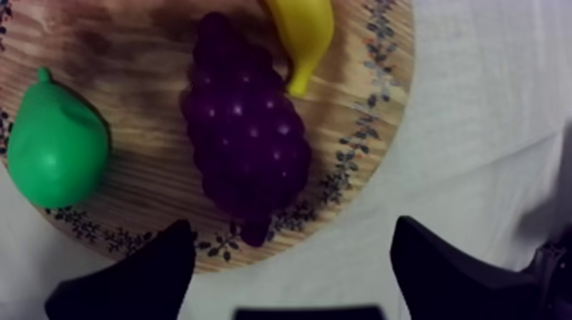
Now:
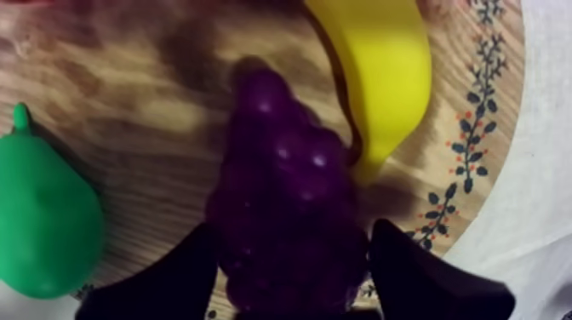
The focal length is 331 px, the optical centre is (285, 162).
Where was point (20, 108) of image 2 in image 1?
[42, 70]
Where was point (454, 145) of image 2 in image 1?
[365, 63]
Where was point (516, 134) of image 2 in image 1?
[422, 58]
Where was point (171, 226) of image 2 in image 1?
[159, 152]
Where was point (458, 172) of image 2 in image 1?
[374, 84]
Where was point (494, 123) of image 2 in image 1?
[395, 45]
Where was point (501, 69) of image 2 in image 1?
[391, 5]
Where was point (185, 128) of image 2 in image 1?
[169, 69]
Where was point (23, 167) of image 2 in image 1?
[51, 96]
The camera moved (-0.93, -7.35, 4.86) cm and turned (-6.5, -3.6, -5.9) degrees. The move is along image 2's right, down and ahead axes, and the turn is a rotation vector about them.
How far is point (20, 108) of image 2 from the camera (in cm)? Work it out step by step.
Match in image 1: (42, 70)
Lens distortion: too large to triangulate
Depth by eye ≈ 13.0 cm
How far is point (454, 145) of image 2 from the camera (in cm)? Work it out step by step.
Match in image 1: (365, 63)
Lens distortion: too large to triangulate
Depth by eye ≈ 14.5 cm
